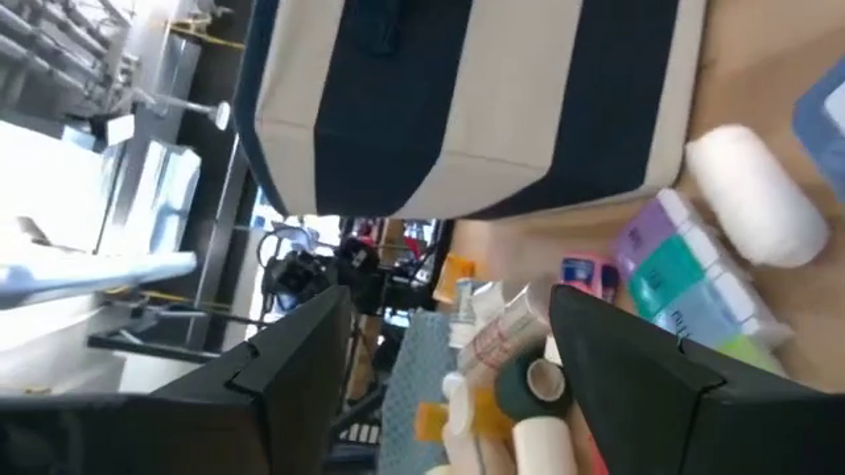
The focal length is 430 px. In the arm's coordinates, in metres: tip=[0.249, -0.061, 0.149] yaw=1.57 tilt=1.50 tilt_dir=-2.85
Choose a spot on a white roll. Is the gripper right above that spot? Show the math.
White roll: at (773, 223)
Spot straight below the gripper: right of the picture
Gap right in the picture: about 0.011 m, ignoring height (the point only appears left of the landing spot because of the viewpoint)
Gap up in the picture: about 0.068 m
Picture right, in the arm's axes = (cos(yaw), sin(yaw)) = (cos(1.57), sin(1.57)) = (0.001, 1.000)
Picture up, in the arm's axes = (-sin(yaw), cos(yaw)) = (-1.000, 0.001)
Move = gap right * picture right + gap up * picture up = 0.011 * (0.001, 1.000) + 0.068 * (-1.000, 0.001) = (-0.068, 0.011) m
Target = tip + move = (0.249, -0.061) + (-0.068, 0.011) = (0.181, -0.050) m
Length of the move = sqrt((-0.068)^2 + 0.011^2) = 0.069 m
Lined up (within 0.02 m)? 0.069 >= 0.02, so no
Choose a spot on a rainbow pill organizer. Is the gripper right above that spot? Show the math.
Rainbow pill organizer: at (693, 296)
Spot straight below the gripper: right of the picture
Gap right in the picture: about -0.043 m
Gap up in the picture: about 0.079 m
Picture right, in the arm's axes = (cos(yaw), sin(yaw)) = (cos(1.57), sin(1.57)) = (0.001, 1.000)
Picture up, in the arm's axes = (-sin(yaw), cos(yaw)) = (-1.000, 0.001)
Move = gap right * picture right + gap up * picture up = -0.043 * (0.001, 1.000) + 0.079 * (-1.000, 0.001) = (-0.079, -0.043) m
Target = tip + move = (0.249, -0.061) + (-0.079, -0.043) = (0.170, -0.104) m
Length of the move = sqrt((-0.079)^2 + (-0.043)^2) = 0.090 m
Lined up (within 0.02 m)? 0.090 >= 0.02, so no
